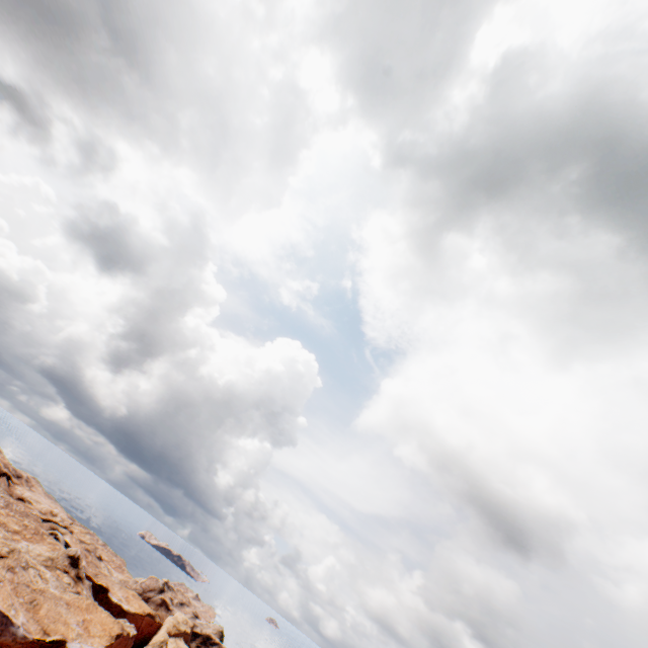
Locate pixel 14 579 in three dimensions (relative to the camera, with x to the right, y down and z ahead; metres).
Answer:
(-33.59, 27.77, 35.19)

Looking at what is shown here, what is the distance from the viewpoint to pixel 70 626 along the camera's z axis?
1401 inches

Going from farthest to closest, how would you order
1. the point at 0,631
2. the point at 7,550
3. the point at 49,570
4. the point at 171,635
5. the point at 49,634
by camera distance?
1. the point at 171,635
2. the point at 49,570
3. the point at 7,550
4. the point at 49,634
5. the point at 0,631

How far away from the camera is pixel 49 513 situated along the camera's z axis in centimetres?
6806

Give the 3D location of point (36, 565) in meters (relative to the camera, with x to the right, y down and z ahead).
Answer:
(-37.46, 31.51, 42.28)

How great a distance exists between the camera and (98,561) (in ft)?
223

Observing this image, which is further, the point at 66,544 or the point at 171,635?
the point at 171,635

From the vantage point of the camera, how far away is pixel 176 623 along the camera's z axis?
66.5m

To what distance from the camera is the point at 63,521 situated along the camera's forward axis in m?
68.7

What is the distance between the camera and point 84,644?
34.4 metres

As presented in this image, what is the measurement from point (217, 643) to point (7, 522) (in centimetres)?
5283

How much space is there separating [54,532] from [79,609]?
2440 cm

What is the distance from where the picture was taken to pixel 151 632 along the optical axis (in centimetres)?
6269

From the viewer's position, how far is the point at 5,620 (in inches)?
1121

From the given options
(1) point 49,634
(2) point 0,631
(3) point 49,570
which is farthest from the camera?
(3) point 49,570

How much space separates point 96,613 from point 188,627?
134 ft

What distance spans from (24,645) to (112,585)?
45.3 metres

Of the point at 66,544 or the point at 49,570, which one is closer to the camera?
the point at 49,570

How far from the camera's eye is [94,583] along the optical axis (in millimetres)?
57000

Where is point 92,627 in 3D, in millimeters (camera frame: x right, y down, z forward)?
(-26755, 35068, 37469)

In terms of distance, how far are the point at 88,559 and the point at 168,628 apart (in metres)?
21.0

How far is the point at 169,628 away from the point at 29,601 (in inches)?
1650

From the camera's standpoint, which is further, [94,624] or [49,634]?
[94,624]
